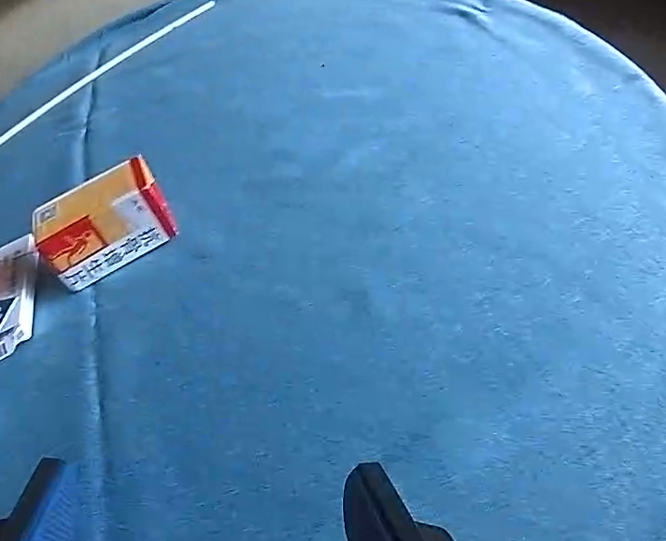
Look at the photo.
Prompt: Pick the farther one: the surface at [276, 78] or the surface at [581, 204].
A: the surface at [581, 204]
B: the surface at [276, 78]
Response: B

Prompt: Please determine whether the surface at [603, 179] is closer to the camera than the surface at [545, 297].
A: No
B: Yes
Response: A

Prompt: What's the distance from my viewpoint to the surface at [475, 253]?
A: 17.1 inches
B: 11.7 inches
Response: B

